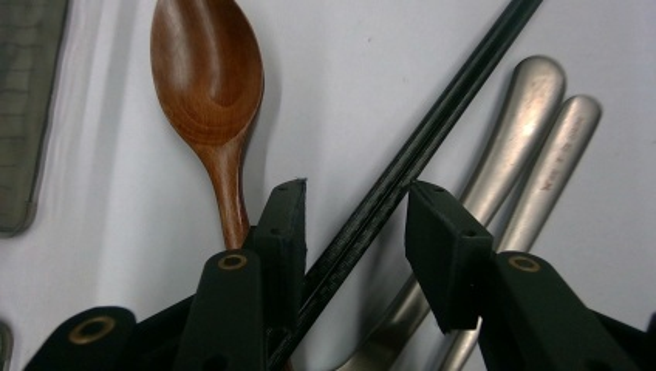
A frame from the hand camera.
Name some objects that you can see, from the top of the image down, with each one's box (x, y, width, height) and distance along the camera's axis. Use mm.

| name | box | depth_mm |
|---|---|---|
| brown wooden spoon | [150, 0, 113, 249] | 119 |
| black chopstick | [269, 0, 273, 369] | 118 |
| silver metal utensil | [337, 56, 228, 315] | 116 |
| silver metal utensil | [438, 96, 162, 275] | 117 |

